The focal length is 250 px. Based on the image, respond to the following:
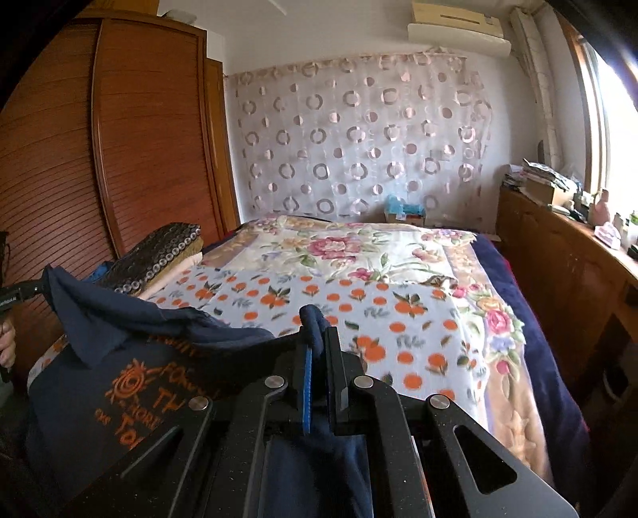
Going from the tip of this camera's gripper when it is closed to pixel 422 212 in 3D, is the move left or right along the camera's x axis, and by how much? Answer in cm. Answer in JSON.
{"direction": "right", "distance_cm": 78.6}

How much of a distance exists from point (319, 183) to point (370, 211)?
0.492m

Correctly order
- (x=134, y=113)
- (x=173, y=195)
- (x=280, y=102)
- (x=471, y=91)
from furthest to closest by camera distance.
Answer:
(x=280, y=102) > (x=471, y=91) > (x=173, y=195) > (x=134, y=113)

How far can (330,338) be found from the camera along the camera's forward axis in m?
0.107

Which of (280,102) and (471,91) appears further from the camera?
(280,102)

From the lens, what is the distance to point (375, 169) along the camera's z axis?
6.195 feet

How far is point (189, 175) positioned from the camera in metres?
1.152

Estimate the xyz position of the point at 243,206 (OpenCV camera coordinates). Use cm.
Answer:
(-73.6, -66.5, 235.2)

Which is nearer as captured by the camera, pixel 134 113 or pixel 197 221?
pixel 134 113

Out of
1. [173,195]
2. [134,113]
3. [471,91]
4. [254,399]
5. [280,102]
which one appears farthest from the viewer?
[280,102]

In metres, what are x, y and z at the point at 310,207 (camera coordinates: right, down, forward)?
(-0.069, -0.580, 2.172)

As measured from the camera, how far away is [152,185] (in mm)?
931

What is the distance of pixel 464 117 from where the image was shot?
1.454m

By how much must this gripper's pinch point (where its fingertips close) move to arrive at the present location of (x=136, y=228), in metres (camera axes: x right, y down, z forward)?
(-0.789, -0.234, 0.756)

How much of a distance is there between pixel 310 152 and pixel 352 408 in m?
2.176

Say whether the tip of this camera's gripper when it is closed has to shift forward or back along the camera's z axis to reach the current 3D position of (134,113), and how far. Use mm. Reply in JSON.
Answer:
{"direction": "forward", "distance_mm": 576}

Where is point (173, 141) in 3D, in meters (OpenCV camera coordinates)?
(-0.721, -0.659, 0.982)

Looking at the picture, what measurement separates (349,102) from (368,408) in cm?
216.6

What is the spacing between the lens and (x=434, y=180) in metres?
1.769

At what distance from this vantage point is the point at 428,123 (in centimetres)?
158.3

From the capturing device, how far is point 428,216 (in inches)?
74.69

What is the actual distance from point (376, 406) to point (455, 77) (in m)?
2.291

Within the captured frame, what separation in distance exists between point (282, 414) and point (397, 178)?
2.074m

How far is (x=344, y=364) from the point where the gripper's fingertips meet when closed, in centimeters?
3.8

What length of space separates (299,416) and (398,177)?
2.072 m

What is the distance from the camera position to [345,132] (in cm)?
181.3

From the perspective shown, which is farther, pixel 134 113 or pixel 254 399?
pixel 134 113
